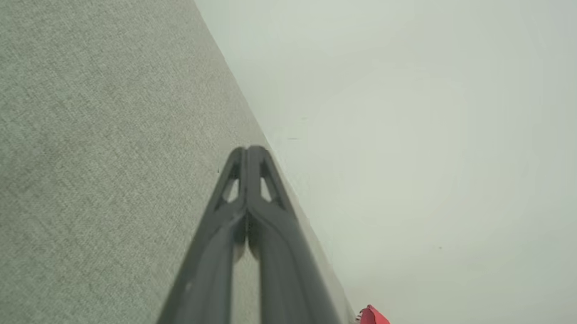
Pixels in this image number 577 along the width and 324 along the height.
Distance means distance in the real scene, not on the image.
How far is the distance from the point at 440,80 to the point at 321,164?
0.867 feet

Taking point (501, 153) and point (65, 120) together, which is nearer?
point (65, 120)

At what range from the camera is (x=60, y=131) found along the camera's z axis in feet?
0.57

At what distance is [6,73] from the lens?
5.91 inches

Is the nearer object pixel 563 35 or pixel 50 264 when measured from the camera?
pixel 50 264

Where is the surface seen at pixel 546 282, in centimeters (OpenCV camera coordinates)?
(57.5, 27.0, 83.7)

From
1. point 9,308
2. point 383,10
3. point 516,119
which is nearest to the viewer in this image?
point 9,308

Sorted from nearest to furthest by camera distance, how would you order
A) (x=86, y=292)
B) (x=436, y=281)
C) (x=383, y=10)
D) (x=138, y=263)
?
(x=86, y=292), (x=138, y=263), (x=383, y=10), (x=436, y=281)

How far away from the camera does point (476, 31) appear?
0.60 meters

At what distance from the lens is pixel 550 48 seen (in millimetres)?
621

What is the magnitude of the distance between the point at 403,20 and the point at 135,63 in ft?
1.59

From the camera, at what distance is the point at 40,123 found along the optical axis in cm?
16.2

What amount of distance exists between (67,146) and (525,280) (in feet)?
3.22

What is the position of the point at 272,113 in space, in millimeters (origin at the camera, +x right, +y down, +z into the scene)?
(-32, -94, 660)

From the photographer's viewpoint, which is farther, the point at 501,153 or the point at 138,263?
the point at 501,153

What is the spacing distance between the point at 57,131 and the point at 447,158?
0.70 m

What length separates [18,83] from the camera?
0.510 ft

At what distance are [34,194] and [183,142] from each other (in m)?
0.15

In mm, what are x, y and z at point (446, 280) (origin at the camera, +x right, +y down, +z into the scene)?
(376, 284, 883)

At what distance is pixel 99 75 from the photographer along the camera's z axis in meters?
0.21

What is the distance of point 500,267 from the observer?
0.86 meters

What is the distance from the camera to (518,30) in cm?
60.6

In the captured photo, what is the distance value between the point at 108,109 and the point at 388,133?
0.57 m
